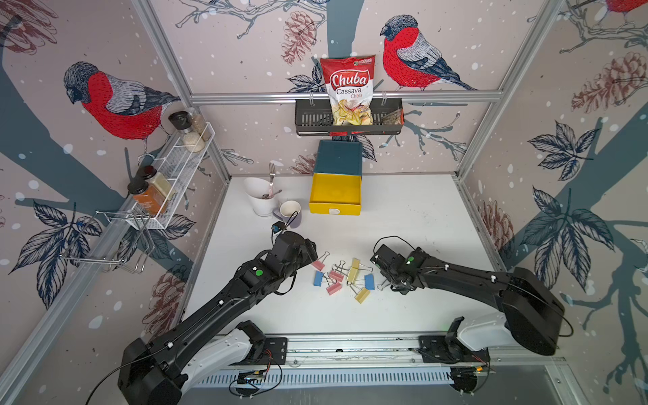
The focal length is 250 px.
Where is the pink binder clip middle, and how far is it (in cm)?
(336, 274), 90.0 cm
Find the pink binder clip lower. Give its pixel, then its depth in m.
(331, 289), 0.862 m
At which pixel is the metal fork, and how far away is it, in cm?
(272, 167), 104.0 cm
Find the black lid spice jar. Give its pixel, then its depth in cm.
(192, 141), 84.2 cm
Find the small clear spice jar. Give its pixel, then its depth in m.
(199, 126), 0.869 m
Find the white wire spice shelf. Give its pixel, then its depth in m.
(181, 155), 0.865 m
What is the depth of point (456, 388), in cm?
68.5
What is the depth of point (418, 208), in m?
1.10
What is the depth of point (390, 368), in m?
0.72
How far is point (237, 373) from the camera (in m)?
0.72
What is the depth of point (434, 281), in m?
0.56
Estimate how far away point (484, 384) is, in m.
0.68
